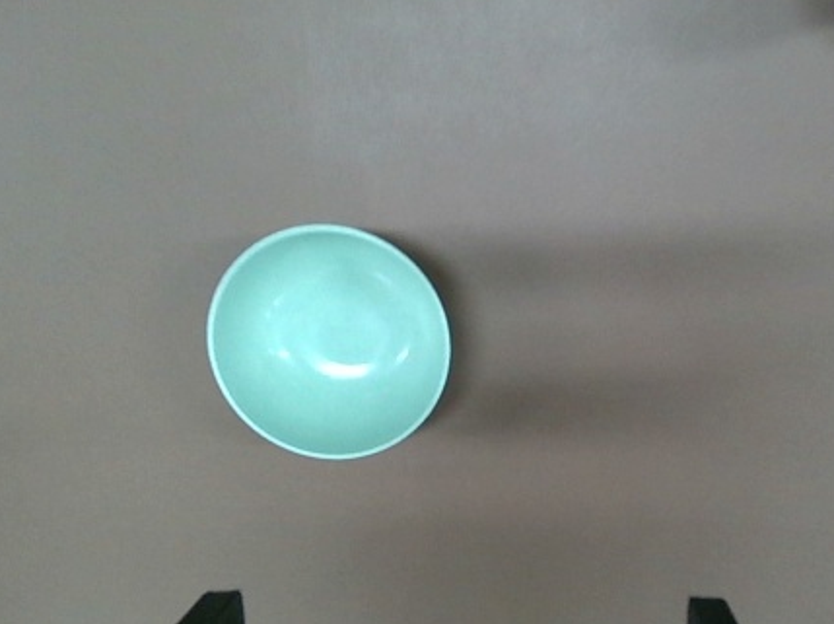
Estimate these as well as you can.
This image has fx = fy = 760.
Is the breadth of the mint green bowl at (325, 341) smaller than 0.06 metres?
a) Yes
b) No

b)

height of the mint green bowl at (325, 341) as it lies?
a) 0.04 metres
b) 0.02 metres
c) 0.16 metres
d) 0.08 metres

a)

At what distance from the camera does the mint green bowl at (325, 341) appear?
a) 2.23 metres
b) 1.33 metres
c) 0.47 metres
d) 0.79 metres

c)

